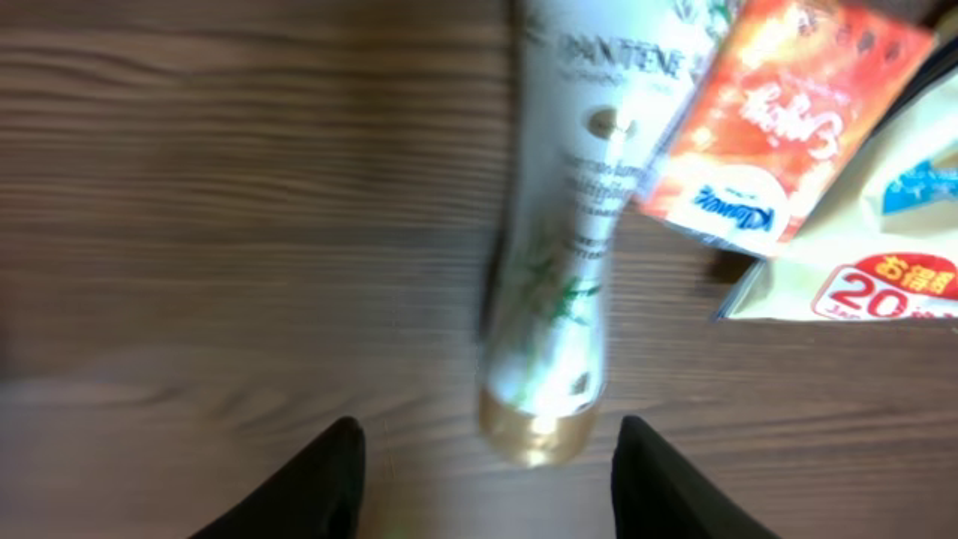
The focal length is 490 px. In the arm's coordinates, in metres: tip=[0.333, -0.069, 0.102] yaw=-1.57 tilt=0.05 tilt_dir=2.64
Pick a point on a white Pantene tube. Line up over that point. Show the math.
White Pantene tube: pixel (617, 53)
Going straight down, the gripper lands at: (486, 222)
Gap right in the image: about 0.035 m
Gap up in the image: about 0.064 m
Image right, in the arm's axes = (cos(yaw), sin(yaw)) = (cos(-1.57), sin(-1.57)) = (0.001, -1.000)
Image up, in the arm's axes = (-sin(yaw), cos(yaw)) = (1.000, 0.001)
Move = gap right * image right + gap up * image up = 0.035 * (0.001, -1.000) + 0.064 * (1.000, 0.001) = (0.064, -0.035) m
New position = tip + move = (0.333, -0.069) + (0.064, -0.035) = (0.397, -0.104) m
Length of the move = sqrt(0.064^2 + (-0.035)^2) = 0.073 m
Lined up before the move (within 0.02 m)? 0.073 >= 0.02, so no
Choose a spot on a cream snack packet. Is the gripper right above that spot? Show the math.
Cream snack packet: pixel (862, 268)
Going straight down, the gripper lands at: (486, 222)
Gap right in the image: about 0.126 m
Gap up in the image: about 0.000 m
Image right, in the arm's axes = (cos(yaw), sin(yaw)) = (cos(-1.57), sin(-1.57)) = (0.001, -1.000)
Image up, in the arm's axes = (-sin(yaw), cos(yaw)) = (1.000, 0.001)
Move = gap right * image right + gap up * image up = 0.126 * (0.001, -1.000) + 0.000 * (1.000, 0.001) = (0.000, -0.126) m
New position = tip + move = (0.333, -0.069) + (0.000, -0.126) = (0.333, -0.195) m
Length of the move = sqrt(0.000^2 + (-0.126)^2) = 0.126 m
Lined up (within 0.02 m)? 0.126 >= 0.02, so no
